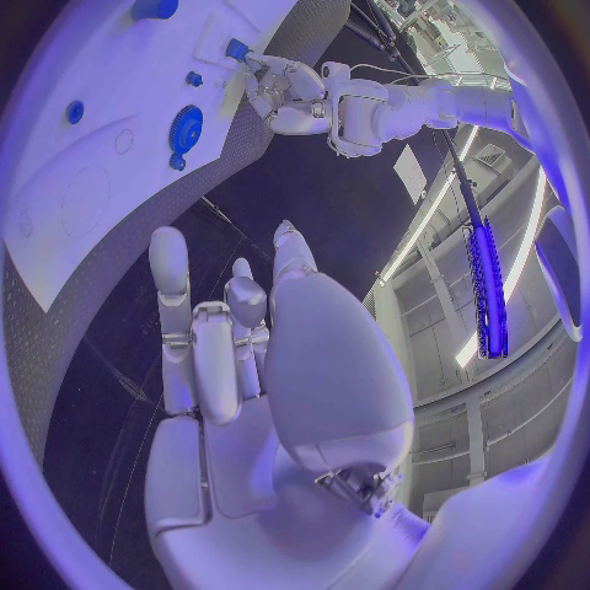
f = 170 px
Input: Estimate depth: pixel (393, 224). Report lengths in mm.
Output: 1064 mm
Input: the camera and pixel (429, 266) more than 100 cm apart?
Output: yep
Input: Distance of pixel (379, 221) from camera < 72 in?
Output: yep
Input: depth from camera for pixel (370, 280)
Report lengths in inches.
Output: 48.0 in
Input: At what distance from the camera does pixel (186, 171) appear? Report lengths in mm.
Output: 241 mm
